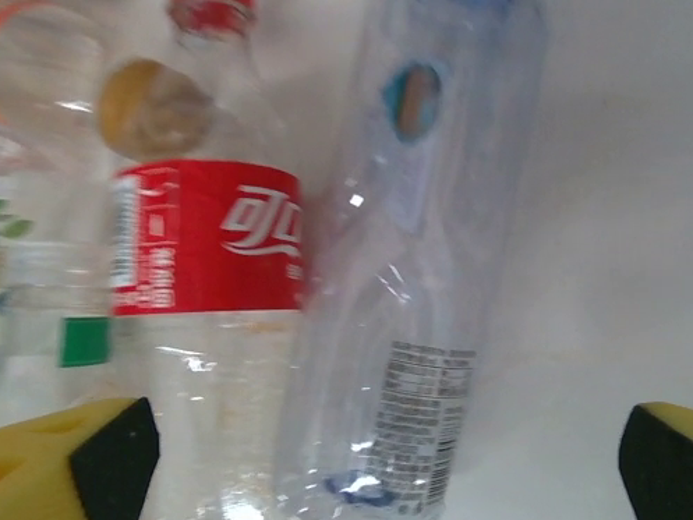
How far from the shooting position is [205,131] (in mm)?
204

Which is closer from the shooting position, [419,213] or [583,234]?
[419,213]

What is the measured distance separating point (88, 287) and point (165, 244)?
0.245 feet

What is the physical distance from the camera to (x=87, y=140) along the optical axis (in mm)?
270

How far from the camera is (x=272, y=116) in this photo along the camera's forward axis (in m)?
0.223

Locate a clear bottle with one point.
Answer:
(412,247)

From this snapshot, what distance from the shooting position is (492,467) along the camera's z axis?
0.174 metres

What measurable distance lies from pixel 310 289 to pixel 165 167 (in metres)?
0.059

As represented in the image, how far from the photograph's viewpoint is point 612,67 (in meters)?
0.166

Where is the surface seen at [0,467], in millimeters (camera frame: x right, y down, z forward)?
(-45, 27, 75)

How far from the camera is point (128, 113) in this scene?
0.203 m

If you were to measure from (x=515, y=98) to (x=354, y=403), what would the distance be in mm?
100

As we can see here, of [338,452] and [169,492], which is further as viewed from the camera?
[169,492]

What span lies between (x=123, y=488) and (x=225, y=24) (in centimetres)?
16.0

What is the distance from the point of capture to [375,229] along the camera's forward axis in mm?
150

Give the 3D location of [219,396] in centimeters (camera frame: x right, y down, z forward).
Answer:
(-5.0, 5.4, 22.4)

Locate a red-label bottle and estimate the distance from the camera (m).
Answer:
[204, 247], 0.162 m

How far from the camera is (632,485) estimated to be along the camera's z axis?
0.294 ft

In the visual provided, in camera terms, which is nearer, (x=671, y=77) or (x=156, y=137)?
(x=671, y=77)
